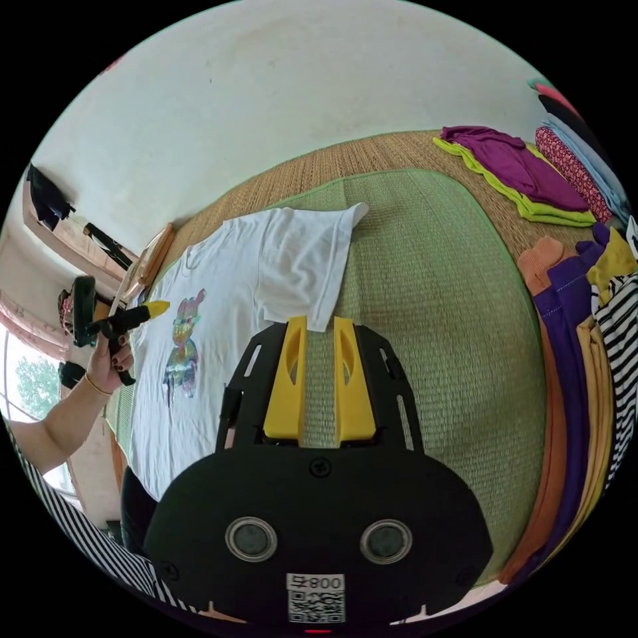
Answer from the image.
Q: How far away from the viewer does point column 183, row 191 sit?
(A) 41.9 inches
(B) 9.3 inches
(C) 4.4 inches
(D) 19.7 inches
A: (D)
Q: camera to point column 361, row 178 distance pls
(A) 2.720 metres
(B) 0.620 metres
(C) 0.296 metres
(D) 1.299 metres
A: (C)
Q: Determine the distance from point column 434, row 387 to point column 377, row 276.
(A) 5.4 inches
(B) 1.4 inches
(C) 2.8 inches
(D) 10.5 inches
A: (A)
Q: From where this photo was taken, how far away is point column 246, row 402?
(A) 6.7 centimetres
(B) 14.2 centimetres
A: (A)
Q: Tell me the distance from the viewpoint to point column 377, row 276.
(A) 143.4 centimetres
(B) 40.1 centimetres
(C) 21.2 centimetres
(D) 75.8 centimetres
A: (C)
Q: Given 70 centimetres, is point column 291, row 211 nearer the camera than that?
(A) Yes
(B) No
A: (A)
